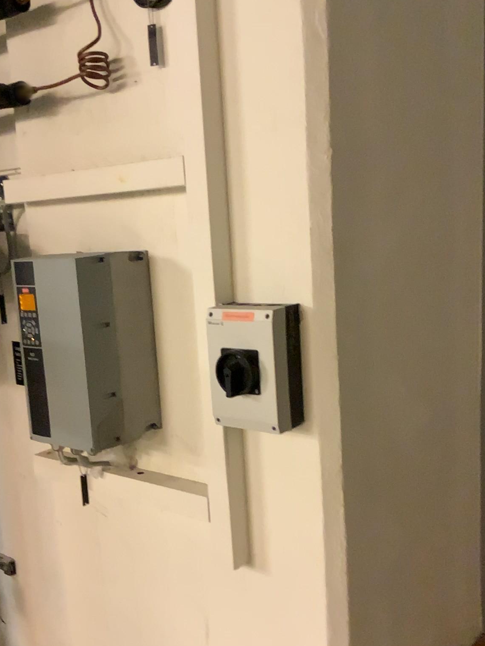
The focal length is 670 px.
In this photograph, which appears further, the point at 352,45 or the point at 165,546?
the point at 165,546

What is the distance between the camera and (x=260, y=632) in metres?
1.47

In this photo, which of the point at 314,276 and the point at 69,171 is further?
the point at 69,171

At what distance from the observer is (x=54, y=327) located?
143cm

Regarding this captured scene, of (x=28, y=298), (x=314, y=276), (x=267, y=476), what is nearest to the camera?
(x=314, y=276)

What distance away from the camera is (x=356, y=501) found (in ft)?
4.47

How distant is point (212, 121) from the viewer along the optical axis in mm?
1282

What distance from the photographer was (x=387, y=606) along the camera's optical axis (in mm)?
1507

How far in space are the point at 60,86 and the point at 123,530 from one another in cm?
110

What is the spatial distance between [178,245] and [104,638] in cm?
113

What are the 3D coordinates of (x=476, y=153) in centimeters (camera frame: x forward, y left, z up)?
(179, -62, 45)

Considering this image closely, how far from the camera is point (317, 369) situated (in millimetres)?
1265

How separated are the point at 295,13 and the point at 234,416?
2.43ft

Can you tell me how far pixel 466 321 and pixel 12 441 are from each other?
4.50 feet

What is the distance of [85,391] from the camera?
4.67 ft

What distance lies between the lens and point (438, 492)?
1.71m

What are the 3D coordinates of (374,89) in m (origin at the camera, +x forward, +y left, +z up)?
(1.35, -0.26, 0.47)

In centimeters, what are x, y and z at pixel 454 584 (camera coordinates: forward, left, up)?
(184, -58, -72)

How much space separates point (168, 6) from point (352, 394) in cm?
86

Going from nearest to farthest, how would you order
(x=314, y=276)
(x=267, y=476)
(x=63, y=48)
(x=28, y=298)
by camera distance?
(x=314, y=276) < (x=267, y=476) < (x=63, y=48) < (x=28, y=298)

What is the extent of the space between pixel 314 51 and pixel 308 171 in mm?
208

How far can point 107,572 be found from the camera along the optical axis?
1771 millimetres

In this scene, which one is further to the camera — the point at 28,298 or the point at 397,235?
the point at 28,298
